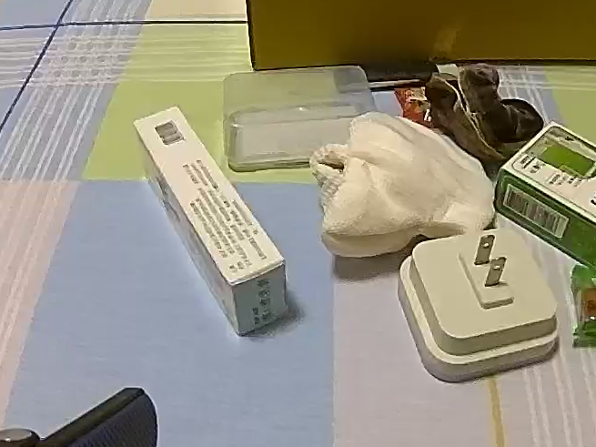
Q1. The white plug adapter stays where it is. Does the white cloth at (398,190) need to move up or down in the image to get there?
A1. Down

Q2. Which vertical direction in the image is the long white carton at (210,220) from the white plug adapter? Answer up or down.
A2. Up

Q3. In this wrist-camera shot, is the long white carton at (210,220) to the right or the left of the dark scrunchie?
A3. Left

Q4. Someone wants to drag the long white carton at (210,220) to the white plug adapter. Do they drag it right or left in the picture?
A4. Right

